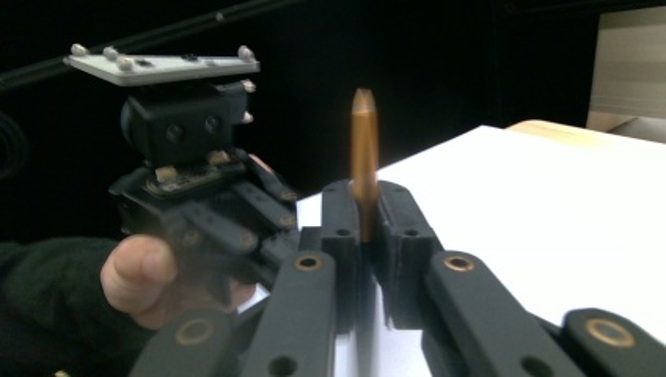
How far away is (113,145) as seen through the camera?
1.04 metres

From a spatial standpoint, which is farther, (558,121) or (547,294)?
(558,121)

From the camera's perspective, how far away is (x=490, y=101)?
138.8 cm

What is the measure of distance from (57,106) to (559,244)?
1.22 meters

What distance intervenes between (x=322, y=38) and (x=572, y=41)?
804 millimetres

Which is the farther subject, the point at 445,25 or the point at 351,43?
the point at 445,25

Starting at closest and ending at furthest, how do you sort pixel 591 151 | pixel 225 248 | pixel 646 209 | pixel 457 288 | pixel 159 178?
1. pixel 457 288
2. pixel 225 248
3. pixel 159 178
4. pixel 646 209
5. pixel 591 151

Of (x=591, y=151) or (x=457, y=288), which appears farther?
(x=591, y=151)

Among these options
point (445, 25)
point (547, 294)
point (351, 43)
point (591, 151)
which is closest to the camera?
point (547, 294)

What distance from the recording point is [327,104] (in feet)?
3.88

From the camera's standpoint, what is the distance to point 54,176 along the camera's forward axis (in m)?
1.01

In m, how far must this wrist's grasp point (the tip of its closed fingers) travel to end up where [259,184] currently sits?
0.08

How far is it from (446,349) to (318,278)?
2.8cm

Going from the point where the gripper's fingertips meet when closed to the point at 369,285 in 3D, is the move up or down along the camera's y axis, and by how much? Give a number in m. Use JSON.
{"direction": "down", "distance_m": 0.018}

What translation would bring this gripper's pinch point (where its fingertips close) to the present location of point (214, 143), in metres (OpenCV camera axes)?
(-0.071, -0.032, 0.067)

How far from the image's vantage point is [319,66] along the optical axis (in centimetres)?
114.5

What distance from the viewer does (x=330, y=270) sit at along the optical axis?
6.7 cm

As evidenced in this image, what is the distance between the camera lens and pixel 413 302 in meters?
0.08

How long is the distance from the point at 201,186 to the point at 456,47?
1.34 m

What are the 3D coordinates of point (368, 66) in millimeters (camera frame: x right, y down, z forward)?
(128, -427, 1193)

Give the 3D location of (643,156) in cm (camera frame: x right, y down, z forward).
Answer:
(39.6, -4.1, 42.9)

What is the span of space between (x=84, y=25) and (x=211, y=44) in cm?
33.9

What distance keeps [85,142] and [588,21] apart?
1.57 m

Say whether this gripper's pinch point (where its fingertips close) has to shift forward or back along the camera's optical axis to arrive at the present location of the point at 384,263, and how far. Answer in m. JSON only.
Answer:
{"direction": "back", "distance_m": 0.029}

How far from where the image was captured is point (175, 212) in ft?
0.48

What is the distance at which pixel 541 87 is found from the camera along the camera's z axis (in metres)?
1.22

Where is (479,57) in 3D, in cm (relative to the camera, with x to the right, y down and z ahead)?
(57.6, -51.1, 131.9)
